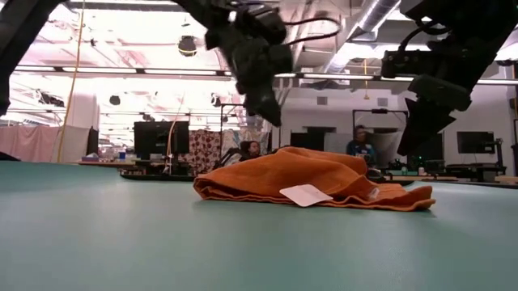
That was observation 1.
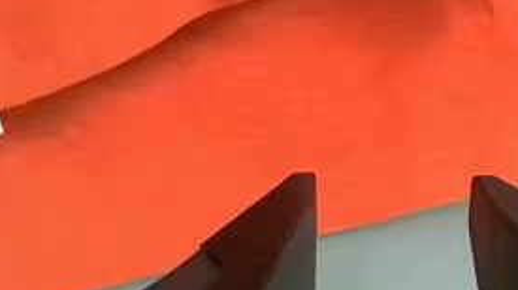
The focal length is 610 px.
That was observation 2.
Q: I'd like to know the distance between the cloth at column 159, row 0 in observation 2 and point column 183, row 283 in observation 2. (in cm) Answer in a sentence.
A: That's roughly 12.7cm.
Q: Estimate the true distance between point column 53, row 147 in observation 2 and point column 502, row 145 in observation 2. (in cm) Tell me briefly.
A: Around 13.3cm.
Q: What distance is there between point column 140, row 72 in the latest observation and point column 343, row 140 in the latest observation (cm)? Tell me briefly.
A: Approximately 6.4cm.
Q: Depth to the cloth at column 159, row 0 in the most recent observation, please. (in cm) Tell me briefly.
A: Around 18.1cm.
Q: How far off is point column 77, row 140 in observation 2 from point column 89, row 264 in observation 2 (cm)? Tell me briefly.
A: About 3.5cm apart.
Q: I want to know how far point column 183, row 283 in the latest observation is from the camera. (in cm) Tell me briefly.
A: About 6.9cm.
